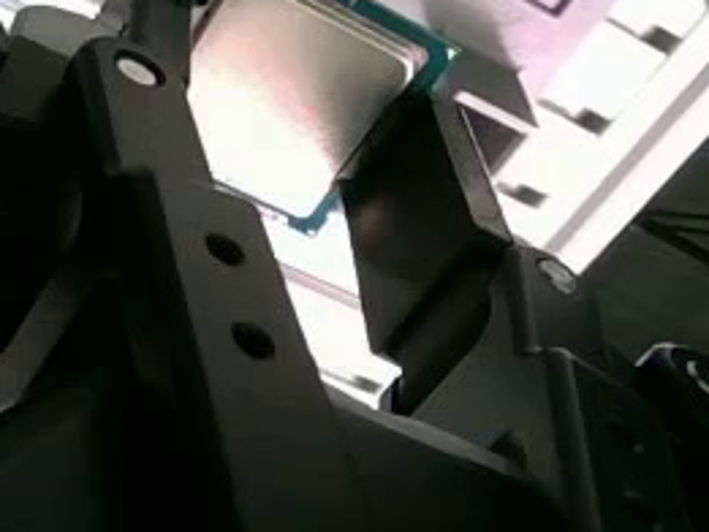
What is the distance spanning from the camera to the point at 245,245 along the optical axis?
0.311 ft

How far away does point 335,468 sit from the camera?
0.080 meters

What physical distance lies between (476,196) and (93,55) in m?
0.050

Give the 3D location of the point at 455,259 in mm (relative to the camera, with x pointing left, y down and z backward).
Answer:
(-12, -1, -131)

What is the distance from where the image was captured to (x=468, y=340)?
12.8 cm

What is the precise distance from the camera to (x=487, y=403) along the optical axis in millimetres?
115

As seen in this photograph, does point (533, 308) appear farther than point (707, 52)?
No

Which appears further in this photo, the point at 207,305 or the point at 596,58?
the point at 596,58

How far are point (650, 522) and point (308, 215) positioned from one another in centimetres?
7.9

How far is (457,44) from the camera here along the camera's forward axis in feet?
1.268

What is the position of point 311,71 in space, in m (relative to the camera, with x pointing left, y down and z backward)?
(0.006, -0.028, -0.153)

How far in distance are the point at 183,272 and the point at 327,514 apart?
2.3cm

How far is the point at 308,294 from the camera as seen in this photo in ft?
1.530

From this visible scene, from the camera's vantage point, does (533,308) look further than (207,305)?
Yes

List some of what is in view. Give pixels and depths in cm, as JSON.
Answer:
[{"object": "cpu", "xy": [297, 52], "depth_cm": 15.1}]

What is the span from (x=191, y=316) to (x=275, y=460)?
14 mm

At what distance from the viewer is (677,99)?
0.422m

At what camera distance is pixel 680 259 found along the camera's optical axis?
1.573 meters
